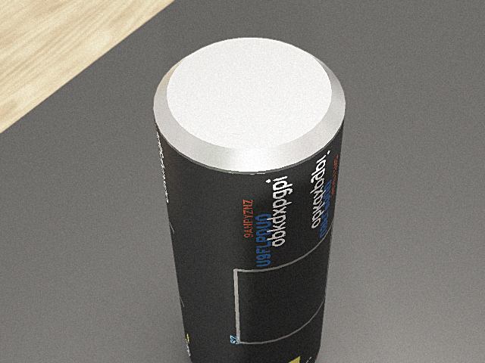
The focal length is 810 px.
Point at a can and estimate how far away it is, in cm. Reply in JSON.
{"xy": [251, 197], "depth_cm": 21.4}
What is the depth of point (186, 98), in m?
0.219
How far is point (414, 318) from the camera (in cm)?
32.7
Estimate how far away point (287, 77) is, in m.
0.224
